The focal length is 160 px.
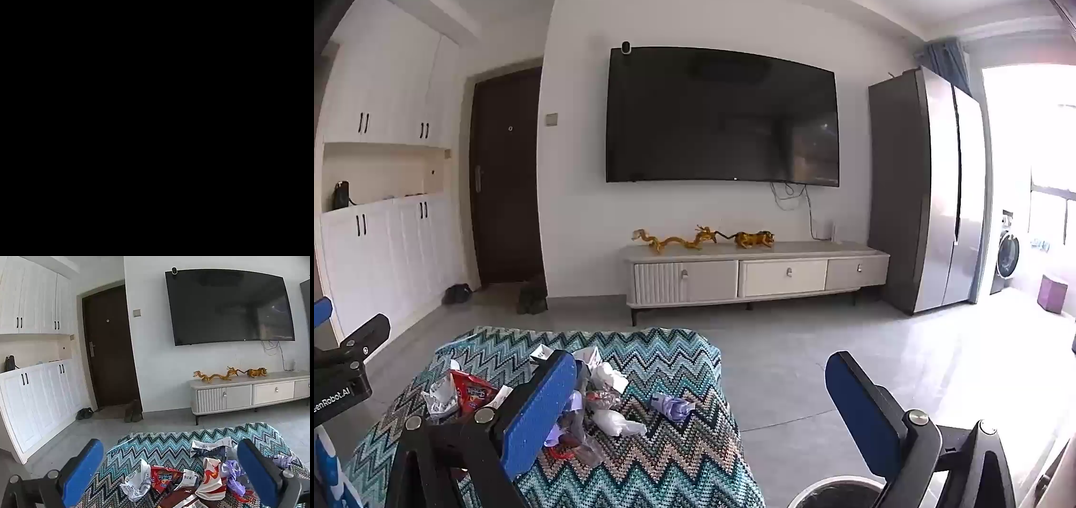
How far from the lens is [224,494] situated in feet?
0.828

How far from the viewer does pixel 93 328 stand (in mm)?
2533

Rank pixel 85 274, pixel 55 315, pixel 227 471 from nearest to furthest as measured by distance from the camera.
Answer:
pixel 227 471 → pixel 55 315 → pixel 85 274

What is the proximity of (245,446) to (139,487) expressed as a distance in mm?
346

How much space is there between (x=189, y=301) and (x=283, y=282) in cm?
139.2

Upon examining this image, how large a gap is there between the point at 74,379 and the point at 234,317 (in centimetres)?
242.2

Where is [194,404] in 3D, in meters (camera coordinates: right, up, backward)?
(0.401, -0.227, -1.593)

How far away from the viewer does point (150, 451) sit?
1.678 ft

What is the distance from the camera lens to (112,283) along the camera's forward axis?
84.17 inches

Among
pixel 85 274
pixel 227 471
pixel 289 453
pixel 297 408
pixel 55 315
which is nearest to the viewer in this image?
pixel 227 471

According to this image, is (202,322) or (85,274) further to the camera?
(85,274)

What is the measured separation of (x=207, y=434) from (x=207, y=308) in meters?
1.482

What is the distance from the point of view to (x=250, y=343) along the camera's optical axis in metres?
1.618

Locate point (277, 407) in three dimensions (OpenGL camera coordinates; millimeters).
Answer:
(1467, -293, -1517)

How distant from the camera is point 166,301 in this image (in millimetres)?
1684

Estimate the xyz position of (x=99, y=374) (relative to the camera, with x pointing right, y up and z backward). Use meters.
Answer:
(-0.953, 0.131, -2.660)

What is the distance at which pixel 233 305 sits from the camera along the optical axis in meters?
1.523

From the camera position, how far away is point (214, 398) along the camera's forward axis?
151.7 centimetres

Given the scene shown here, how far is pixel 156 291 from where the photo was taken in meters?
1.681

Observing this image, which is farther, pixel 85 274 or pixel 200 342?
pixel 85 274

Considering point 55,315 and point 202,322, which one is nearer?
point 202,322

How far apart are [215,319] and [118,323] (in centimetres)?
152.1

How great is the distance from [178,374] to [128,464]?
4.742 ft
